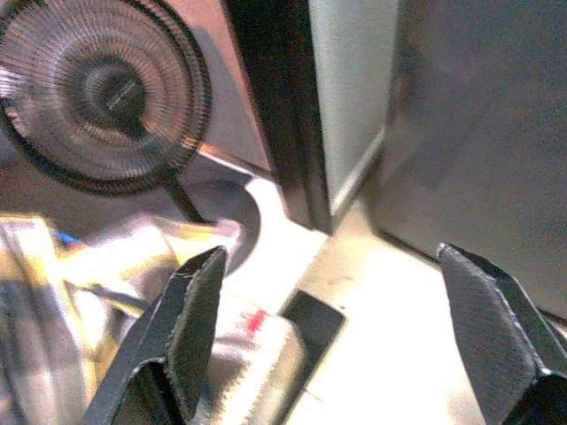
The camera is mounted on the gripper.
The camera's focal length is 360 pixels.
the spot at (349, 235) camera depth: 91.6 cm.
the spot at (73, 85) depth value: 52.2 cm.
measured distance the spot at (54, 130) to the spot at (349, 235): 65.7 cm.
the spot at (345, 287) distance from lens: 83.9 cm.
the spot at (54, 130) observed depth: 53.0 cm.
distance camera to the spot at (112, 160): 59.1 cm.
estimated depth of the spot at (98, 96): 55.0 cm.
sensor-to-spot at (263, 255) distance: 84.5 cm.
